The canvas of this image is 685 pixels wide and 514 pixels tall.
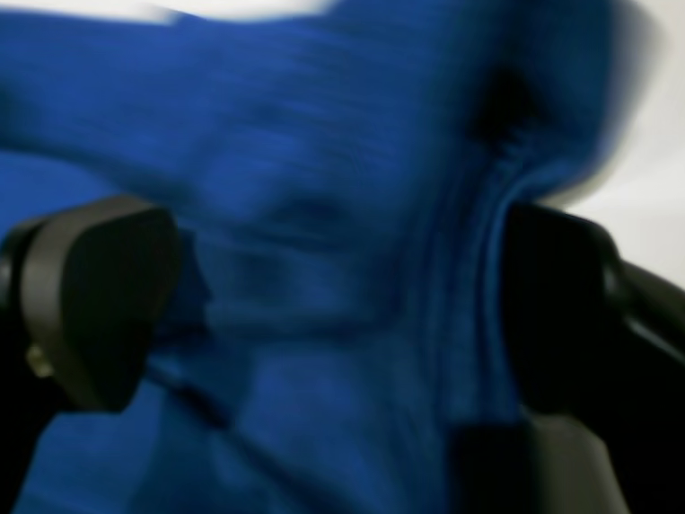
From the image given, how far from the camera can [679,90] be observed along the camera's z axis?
102mm

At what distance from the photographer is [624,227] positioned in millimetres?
104

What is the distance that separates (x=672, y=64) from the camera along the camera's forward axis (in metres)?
0.10

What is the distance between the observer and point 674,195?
0.334 feet

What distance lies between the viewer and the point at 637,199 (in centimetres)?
10.4

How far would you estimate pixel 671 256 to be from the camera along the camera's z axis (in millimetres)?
101
